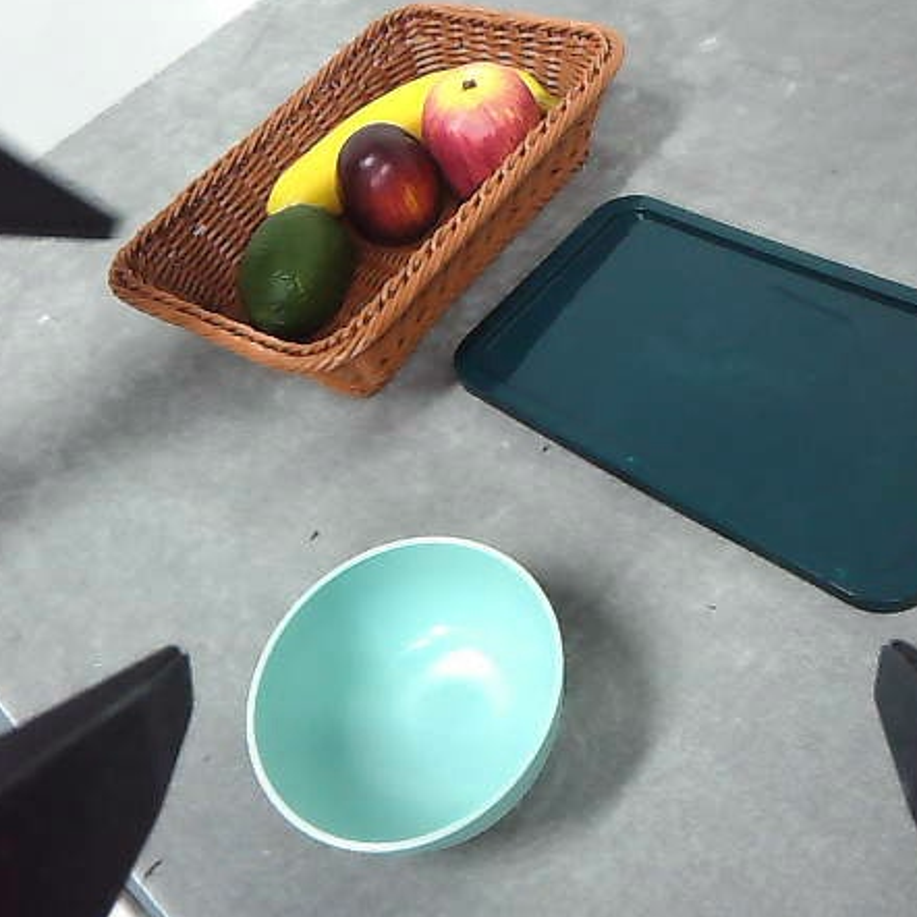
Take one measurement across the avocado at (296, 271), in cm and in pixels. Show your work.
True span ≈ 5.6 cm
Edge pixels: (245, 251), (345, 291)
Span in pixels = √((345 - 245)² + (291 - 251)²) = 108 px
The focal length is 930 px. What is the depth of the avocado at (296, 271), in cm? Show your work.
Distance from the camera = focal length · true span / span in pixels = 930 · 5.6 / 108 = 48.2 cm
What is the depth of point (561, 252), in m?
0.535
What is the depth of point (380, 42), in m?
0.629
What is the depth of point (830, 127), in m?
0.557
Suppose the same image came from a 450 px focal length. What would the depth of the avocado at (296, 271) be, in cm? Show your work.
Distance from the camera = focal length · true span / span in pixels = 450 · 5.6 / 108 = 23.3 cm
